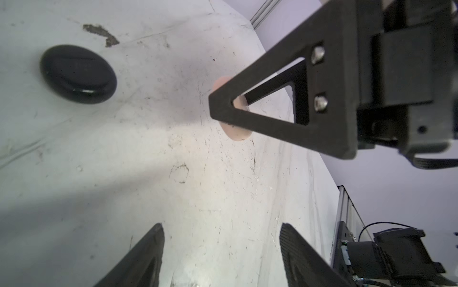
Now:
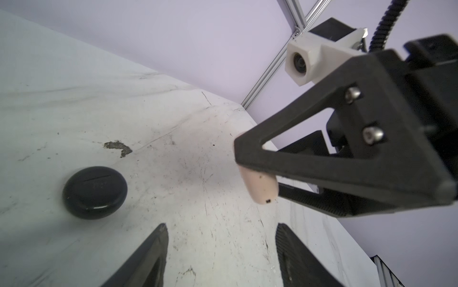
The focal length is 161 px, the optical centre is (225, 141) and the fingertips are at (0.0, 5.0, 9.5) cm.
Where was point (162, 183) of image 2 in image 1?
[156, 86]
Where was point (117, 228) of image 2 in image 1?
[110, 118]
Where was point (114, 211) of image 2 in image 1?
[104, 99]
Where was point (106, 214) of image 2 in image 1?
[95, 101]
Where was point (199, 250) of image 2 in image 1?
[192, 152]
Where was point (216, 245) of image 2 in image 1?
[209, 151]
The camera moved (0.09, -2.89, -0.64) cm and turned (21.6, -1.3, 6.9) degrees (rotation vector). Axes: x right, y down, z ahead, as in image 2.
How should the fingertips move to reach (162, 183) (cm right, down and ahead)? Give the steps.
Match in image 1: (156, 86)
Lens distortion: small, but non-square pixels can throw off triangulation
Depth by eye: about 22.0 cm
Right of the camera: about -8.6 cm
Down from the camera: about 5.4 cm
Offset = (right, down, depth) - fingertips = (-8.6, 5.4, 22.0) - (0.0, 5.0, 9.5) = (-8.6, 0.4, 12.5) cm
Between the fingers? no
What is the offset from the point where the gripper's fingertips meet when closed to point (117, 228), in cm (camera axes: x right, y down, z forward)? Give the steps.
Match in image 1: (110, 118)
Lens distortion: small, but non-square pixels can throw off triangulation
Depth by eye: about 15.5 cm
Right of the camera: about -10.4 cm
Down from the camera: about 7.9 cm
Offset = (right, down, depth) - fingertips = (-10.4, 7.9, 15.5) - (0.0, 5.0, 9.5) = (-10.4, 2.9, 6.0) cm
Between the fingers? no
